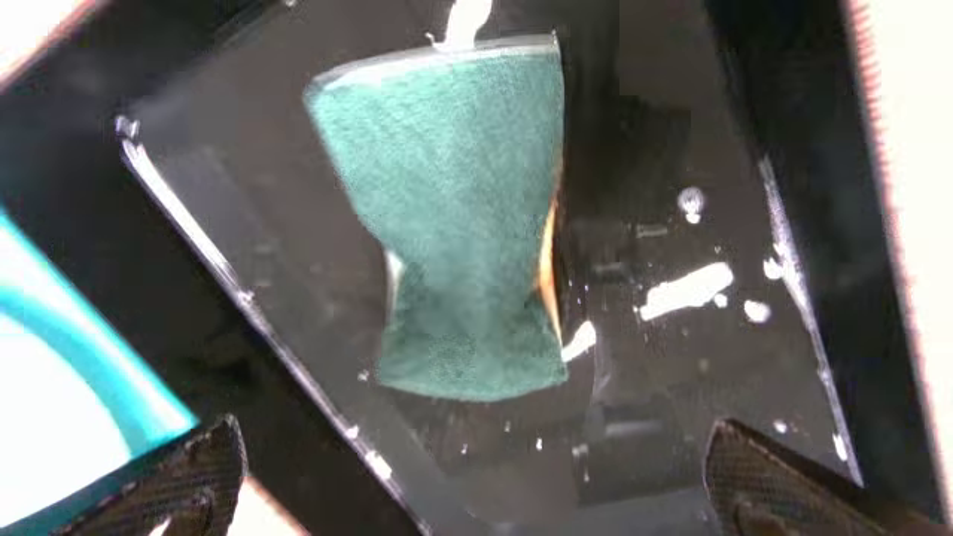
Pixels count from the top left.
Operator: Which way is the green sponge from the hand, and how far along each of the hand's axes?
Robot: 0.3 inches to the left, then 2.2 inches up, then 1.5 inches forward
